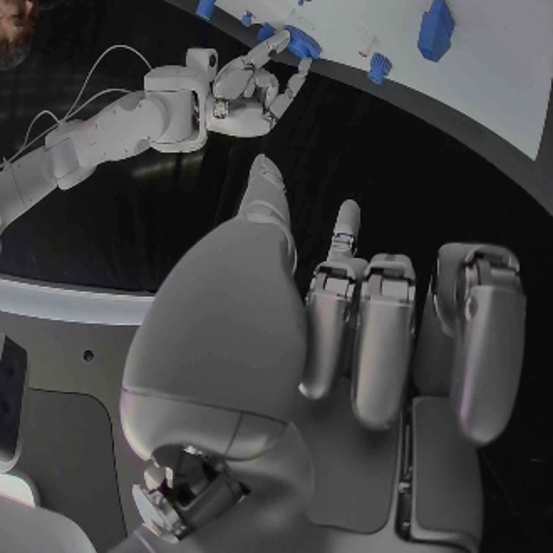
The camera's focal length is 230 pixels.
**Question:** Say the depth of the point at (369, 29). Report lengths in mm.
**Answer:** 132mm.

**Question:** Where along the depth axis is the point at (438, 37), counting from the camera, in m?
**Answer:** 0.069m.

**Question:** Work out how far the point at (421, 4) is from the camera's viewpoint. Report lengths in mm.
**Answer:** 72mm.

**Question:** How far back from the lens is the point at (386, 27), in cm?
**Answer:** 11.6cm.

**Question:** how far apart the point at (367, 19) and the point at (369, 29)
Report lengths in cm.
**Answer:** 1.4cm.

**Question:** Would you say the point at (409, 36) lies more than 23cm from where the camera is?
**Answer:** No.

